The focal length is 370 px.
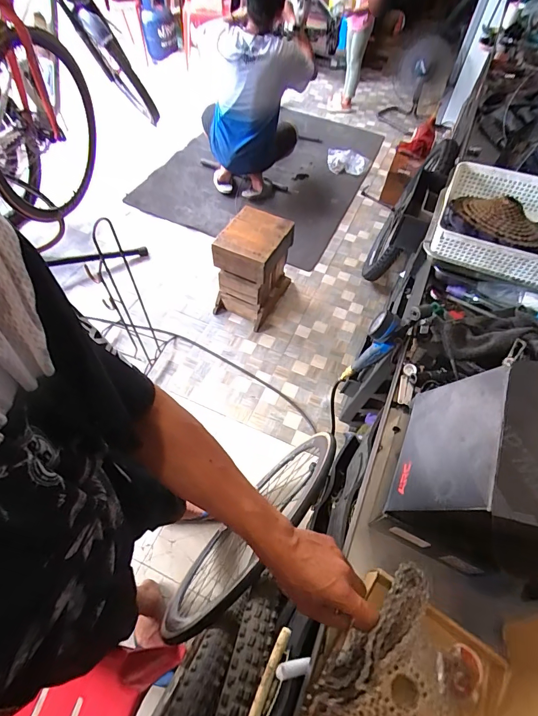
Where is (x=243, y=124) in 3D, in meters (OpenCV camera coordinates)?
(-0.124, -1.137, 1.812)

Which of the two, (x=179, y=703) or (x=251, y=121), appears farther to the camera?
(x=251, y=121)

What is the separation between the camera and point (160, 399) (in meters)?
0.424

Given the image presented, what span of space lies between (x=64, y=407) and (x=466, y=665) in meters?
0.570

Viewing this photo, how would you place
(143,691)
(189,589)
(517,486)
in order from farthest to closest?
(189,589) → (143,691) → (517,486)

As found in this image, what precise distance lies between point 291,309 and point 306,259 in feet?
1.143

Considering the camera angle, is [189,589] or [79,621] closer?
[79,621]

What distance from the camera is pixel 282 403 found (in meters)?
1.607

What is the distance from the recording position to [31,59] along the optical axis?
1246 millimetres

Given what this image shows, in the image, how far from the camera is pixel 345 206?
2.361 metres

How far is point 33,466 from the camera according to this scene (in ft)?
0.847

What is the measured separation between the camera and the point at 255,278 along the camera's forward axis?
1.560 metres

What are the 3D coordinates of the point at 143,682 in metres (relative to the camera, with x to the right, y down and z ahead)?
(-0.274, 0.710, 0.809)

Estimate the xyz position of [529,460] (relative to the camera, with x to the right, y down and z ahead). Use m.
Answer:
(0.271, 0.106, 0.385)

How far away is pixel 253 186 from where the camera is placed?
2.305 meters

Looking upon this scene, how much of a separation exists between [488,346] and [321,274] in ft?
4.740

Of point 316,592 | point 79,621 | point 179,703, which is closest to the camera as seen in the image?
point 316,592

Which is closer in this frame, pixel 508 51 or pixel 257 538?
pixel 257 538

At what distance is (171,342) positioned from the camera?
172.9 centimetres

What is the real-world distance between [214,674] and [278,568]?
0.386 metres

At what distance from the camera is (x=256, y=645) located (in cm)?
63.9

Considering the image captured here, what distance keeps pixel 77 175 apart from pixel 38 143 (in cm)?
89.7

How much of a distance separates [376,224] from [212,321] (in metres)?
1.164
